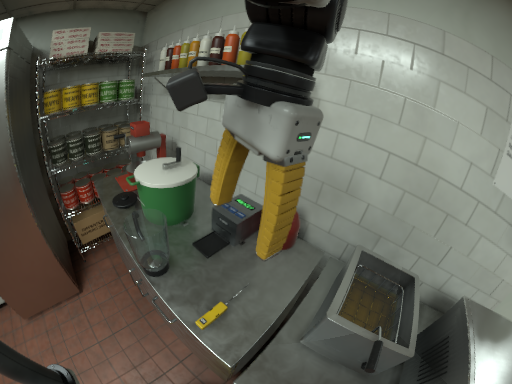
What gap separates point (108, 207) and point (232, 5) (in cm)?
122.5

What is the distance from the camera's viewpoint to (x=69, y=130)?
1125 millimetres

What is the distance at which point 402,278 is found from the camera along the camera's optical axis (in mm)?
478

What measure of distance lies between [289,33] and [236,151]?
0.438 ft

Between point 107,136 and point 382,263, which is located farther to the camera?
point 107,136

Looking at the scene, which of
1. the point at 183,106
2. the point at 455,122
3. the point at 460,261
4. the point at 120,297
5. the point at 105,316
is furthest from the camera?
the point at 120,297

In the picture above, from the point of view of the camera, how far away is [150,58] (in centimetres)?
123.8

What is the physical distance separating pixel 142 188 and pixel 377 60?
3.227 feet

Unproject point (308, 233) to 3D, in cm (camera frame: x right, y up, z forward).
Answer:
(23.6, -18.6, 84.0)

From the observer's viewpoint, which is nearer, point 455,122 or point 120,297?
point 455,122

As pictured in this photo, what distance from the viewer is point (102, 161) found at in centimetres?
154.2

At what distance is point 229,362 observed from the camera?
37.1cm

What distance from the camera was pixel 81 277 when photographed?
45.19 inches

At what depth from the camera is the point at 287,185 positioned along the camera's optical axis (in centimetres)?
16.7

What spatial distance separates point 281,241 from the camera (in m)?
0.213

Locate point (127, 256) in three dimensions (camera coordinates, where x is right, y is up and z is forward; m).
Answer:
(-0.710, -0.357, 0.874)

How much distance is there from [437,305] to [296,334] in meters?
0.701

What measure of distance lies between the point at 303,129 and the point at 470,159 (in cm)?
68.6

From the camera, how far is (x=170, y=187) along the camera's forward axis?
2.309 ft

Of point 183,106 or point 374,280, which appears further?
point 374,280

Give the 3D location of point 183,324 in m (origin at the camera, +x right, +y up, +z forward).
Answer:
(-0.210, -0.383, 0.446)

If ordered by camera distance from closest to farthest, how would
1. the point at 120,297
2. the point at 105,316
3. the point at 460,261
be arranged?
the point at 460,261, the point at 105,316, the point at 120,297

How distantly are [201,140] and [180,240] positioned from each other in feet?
2.031
